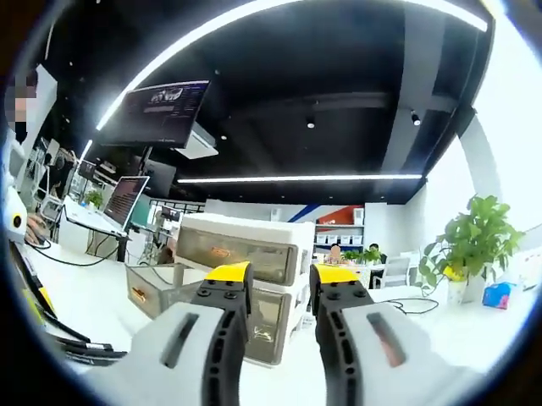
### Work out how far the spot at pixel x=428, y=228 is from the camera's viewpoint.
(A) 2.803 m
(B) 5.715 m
(A) 2.803 m

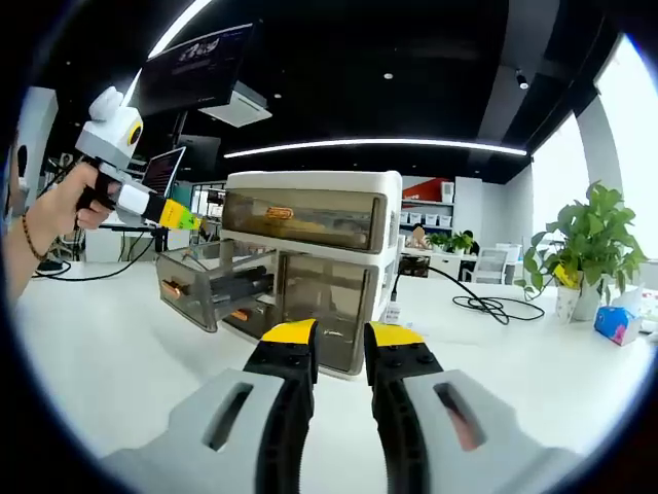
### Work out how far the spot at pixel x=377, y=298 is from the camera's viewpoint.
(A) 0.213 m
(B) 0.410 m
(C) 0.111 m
(A) 0.213 m

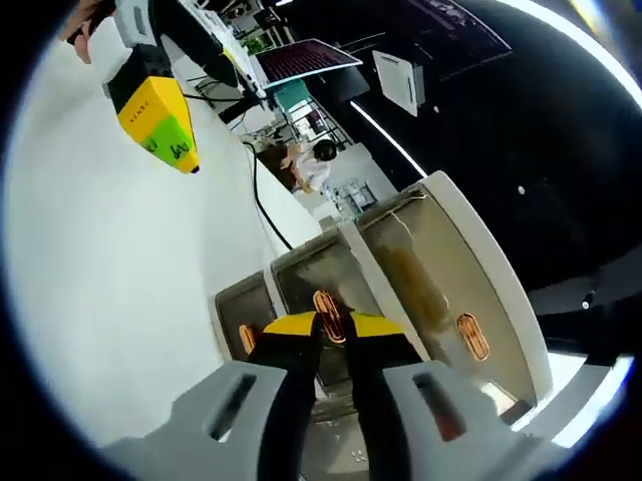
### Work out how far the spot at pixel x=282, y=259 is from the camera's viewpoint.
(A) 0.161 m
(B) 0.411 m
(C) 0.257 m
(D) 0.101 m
(A) 0.161 m

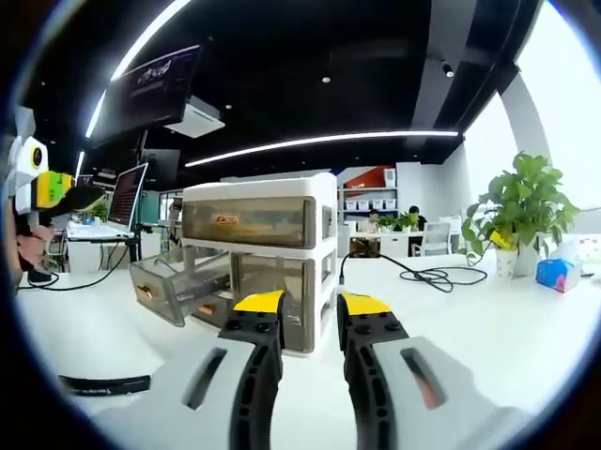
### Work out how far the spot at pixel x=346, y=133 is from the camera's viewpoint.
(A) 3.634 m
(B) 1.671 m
(A) 3.634 m

